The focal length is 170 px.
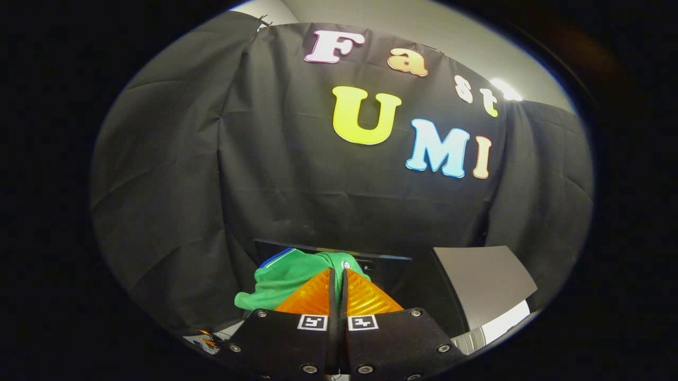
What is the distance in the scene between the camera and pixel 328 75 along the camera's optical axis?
602mm

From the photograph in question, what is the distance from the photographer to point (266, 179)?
2.298 ft

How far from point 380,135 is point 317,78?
438 millimetres

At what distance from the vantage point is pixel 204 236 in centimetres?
53.6

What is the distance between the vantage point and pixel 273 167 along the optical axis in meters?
0.695

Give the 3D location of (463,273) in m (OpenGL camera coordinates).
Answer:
(0.295, -0.212, -0.306)

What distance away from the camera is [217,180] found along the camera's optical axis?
58.1 centimetres

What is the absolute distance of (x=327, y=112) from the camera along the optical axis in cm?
69.1

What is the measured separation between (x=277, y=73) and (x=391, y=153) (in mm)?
693

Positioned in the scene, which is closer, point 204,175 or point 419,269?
point 419,269

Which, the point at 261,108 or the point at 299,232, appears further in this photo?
the point at 299,232

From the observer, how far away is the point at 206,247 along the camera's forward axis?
54.0cm

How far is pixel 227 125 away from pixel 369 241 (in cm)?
96.5

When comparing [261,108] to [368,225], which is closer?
[261,108]

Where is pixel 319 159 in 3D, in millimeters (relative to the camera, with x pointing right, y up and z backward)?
(-103, 198, -761)

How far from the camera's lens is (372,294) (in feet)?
0.313

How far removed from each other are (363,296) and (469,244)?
133.5 cm

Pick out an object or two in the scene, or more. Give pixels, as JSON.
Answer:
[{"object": "green garment", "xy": [276, 283]}]
